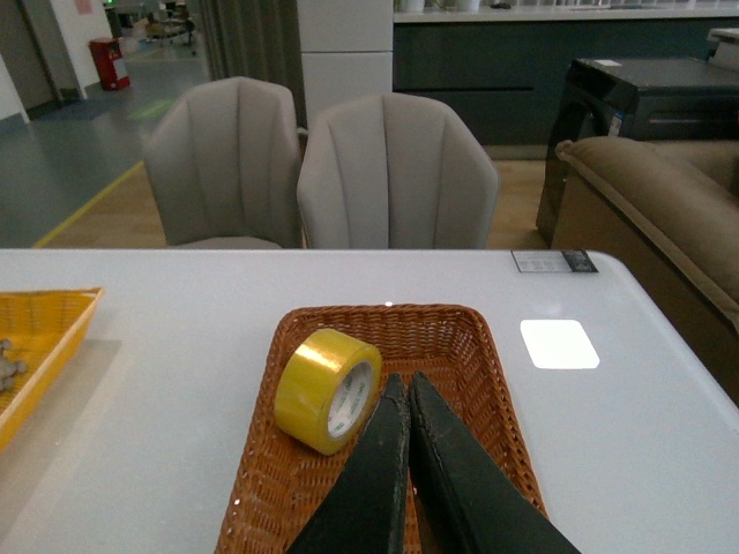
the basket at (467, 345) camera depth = 54.8 centimetres
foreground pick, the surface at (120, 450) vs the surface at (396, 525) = The surface at (396, 525)
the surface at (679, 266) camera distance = 104.7 centimetres
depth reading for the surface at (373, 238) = 118.0 centimetres
